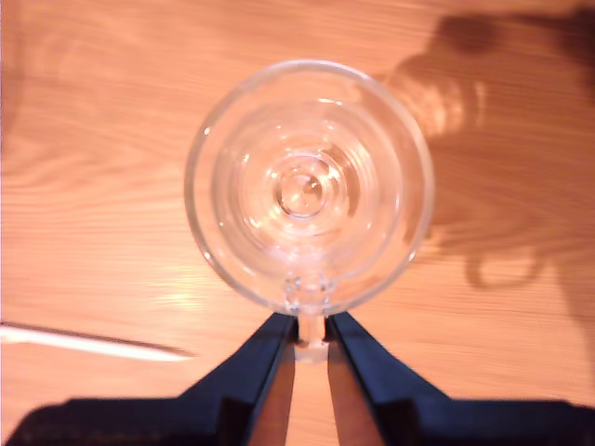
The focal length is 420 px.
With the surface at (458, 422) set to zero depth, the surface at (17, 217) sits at 0.243 meters.
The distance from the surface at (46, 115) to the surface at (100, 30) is 0.070 meters.
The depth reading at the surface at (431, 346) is 0.293 meters.
